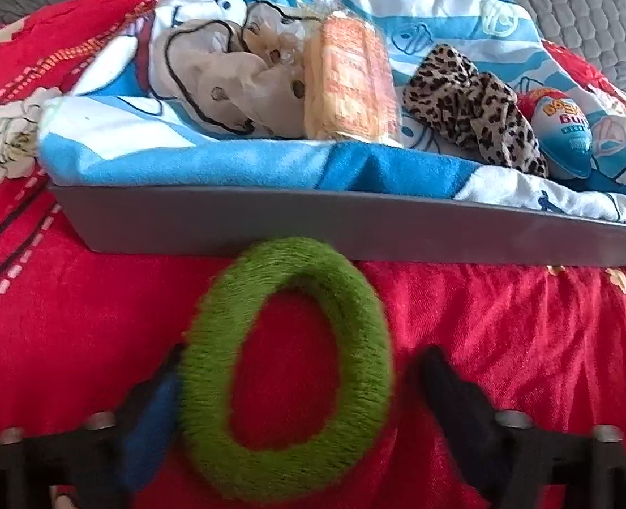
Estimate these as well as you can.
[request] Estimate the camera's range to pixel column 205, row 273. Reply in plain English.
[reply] It's about 12.6 cm away.
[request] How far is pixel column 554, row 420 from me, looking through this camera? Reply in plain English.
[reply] That's 10.1 cm.
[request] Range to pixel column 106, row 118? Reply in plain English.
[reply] About 9.1 cm.
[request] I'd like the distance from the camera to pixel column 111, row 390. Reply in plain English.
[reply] I'd estimate 9.6 cm.
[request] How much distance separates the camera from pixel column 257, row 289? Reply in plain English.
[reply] The depth is 10.9 cm.
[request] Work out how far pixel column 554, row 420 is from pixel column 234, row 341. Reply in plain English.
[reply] I'd say 12.4 cm.
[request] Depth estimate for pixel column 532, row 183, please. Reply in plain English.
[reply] 11.3 cm.
